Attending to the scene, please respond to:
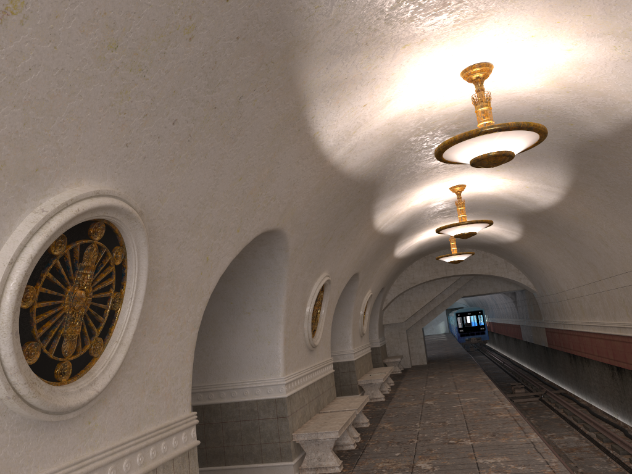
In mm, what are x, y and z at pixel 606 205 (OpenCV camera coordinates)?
(4476, -490, 8436)

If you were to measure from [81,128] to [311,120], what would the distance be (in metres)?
2.39

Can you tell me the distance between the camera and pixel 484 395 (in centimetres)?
1160

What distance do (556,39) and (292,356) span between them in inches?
196

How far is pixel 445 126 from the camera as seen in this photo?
21.6 ft

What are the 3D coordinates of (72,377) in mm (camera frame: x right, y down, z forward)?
(-1322, 762, 2971)

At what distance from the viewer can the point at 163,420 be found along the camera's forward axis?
3.94 metres

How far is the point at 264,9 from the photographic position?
3.12 metres

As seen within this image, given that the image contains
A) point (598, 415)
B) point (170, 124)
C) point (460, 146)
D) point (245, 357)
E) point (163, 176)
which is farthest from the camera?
point (598, 415)

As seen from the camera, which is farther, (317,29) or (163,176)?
(317,29)

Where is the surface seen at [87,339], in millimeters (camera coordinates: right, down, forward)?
(-1271, 569, 3049)

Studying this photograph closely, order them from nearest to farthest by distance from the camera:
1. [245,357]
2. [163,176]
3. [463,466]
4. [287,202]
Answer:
[163,176] < [287,202] < [463,466] < [245,357]

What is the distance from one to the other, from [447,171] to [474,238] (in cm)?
831

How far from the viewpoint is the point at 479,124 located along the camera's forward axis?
5.07m

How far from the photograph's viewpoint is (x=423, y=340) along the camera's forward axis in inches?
835

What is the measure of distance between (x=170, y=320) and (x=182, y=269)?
38cm

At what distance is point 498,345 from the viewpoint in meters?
35.6

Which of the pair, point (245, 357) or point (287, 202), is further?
point (245, 357)

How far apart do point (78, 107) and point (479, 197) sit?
370 inches

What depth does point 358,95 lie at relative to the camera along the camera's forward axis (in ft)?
15.8

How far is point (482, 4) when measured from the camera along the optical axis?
4.08 metres

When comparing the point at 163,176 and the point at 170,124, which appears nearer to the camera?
the point at 170,124

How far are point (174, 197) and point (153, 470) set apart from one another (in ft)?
6.08
